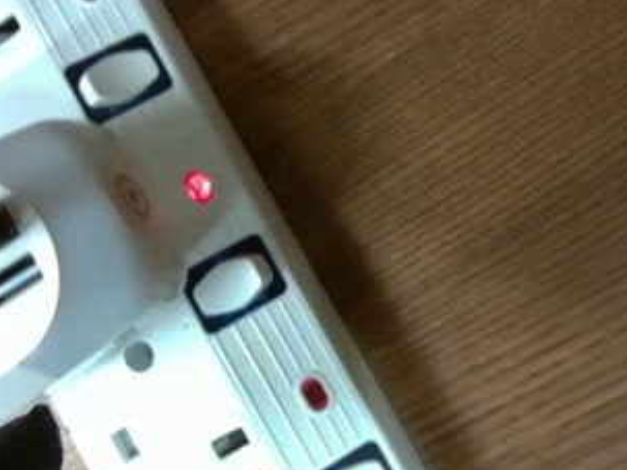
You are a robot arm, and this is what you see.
* **estimated depth of the point at (x=280, y=415):** 15.3 cm
* **the point at (x=263, y=468) depth (from camera):** 15.4 cm
* **the point at (x=145, y=42) range from camera:** 15.8 cm
* **distance the point at (x=280, y=415) to the point at (x=145, y=42):** 9.0 cm
